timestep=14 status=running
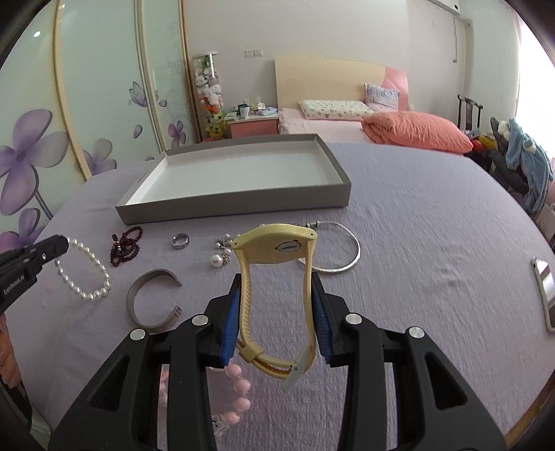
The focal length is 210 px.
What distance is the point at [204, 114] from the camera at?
roughly 1.896 m
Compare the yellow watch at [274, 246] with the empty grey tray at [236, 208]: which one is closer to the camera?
the yellow watch
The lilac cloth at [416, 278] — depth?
roughly 0.178 m
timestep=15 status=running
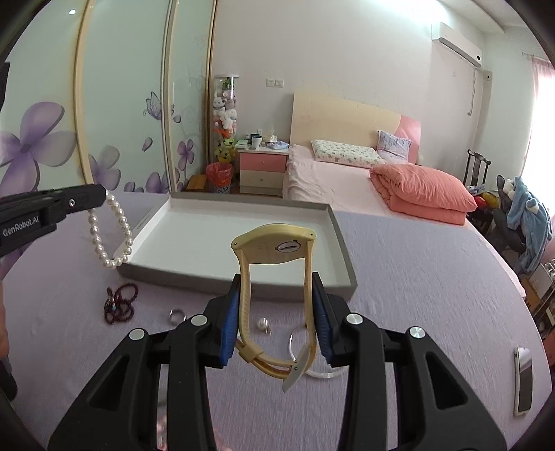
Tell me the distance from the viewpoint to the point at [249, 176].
roughly 2.013 m
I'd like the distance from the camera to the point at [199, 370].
roughly 0.050 m
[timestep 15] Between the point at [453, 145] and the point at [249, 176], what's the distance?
roughly 2.639 m
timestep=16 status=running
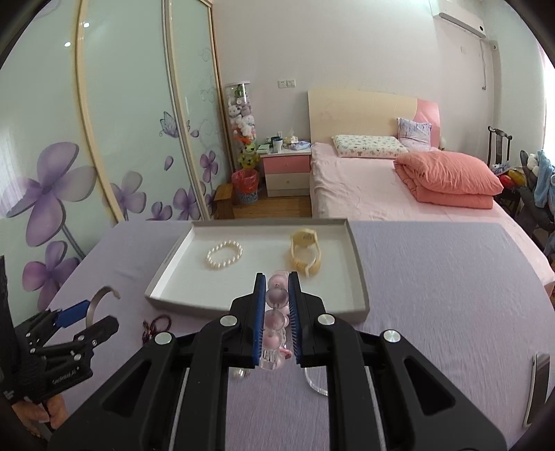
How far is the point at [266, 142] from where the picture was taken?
roughly 2.162 m
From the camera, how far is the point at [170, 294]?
roughly 0.317 m
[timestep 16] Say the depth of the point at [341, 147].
roughly 1.674 m
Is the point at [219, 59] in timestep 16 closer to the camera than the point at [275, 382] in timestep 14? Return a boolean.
false
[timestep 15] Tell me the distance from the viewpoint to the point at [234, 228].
roughly 0.366 m
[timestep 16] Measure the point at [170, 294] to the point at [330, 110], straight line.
roughly 2.097 m
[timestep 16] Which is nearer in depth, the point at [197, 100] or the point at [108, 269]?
the point at [108, 269]
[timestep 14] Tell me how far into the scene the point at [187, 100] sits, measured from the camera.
roughly 1.745 m
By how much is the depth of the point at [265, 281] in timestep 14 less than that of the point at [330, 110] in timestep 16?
1.654 m
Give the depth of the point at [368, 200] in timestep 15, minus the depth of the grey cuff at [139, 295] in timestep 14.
1.057 m
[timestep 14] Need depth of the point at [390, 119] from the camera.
roughly 1.047 m
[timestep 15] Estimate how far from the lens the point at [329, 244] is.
roughly 0.341 m
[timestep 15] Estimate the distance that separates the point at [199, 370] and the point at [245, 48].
roughly 2.422 m
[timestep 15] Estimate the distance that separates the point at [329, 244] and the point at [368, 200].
roughly 1.036 m
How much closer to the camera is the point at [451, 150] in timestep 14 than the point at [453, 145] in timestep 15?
0.974 m
